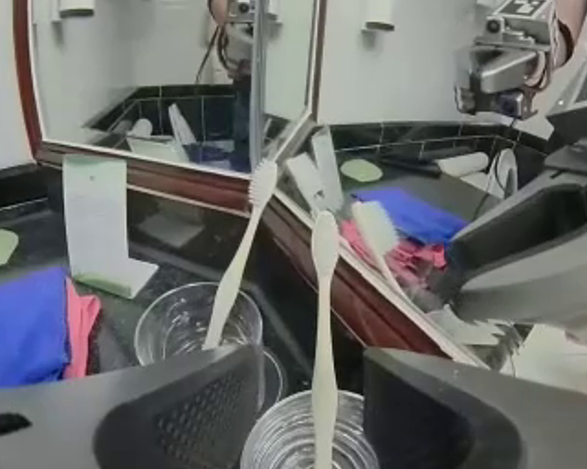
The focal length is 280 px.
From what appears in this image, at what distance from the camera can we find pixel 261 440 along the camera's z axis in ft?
0.397

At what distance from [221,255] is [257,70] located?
196 millimetres

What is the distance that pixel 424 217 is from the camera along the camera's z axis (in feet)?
1.390

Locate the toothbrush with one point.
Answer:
[325, 336]

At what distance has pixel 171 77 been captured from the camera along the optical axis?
1.253 m

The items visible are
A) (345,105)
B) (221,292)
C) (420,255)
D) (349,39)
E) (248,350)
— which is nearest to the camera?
(248,350)

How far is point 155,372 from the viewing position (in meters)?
0.076

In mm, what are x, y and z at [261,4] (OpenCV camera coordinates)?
(-26, -164, 160)

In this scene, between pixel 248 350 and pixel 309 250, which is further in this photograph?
pixel 309 250

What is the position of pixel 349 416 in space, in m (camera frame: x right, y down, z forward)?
(0.027, 0.095, 0.129)

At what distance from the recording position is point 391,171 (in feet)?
2.170

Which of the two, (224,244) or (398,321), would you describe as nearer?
(398,321)

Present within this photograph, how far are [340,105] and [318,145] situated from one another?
29.1cm

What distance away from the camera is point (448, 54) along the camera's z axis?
0.667m

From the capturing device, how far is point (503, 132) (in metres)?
1.132

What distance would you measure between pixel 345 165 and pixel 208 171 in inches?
18.01

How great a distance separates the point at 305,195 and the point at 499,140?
1.515 metres

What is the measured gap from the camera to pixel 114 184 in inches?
9.71
